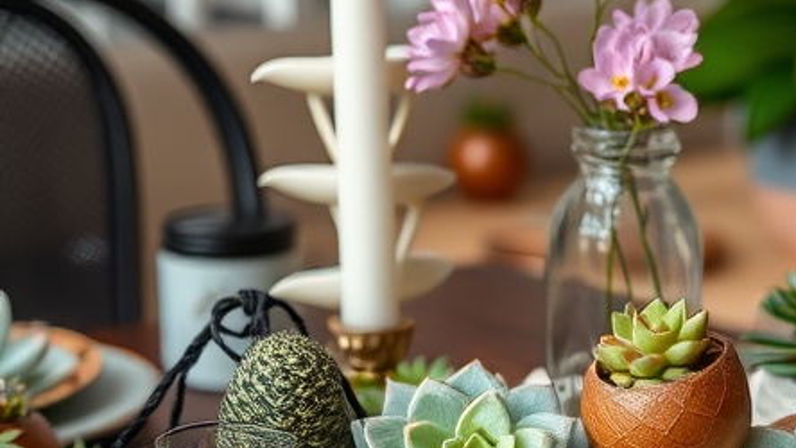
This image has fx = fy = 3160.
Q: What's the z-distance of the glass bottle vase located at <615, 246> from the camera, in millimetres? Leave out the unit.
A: 1597
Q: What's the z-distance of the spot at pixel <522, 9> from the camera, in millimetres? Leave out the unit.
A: 1532
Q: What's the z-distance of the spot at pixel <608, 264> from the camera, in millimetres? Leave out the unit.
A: 1598
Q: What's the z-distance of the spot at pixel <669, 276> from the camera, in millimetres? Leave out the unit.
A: 1622
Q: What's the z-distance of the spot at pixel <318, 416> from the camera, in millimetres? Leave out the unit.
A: 1435
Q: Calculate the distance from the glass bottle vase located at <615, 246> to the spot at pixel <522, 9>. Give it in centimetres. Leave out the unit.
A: 13.8
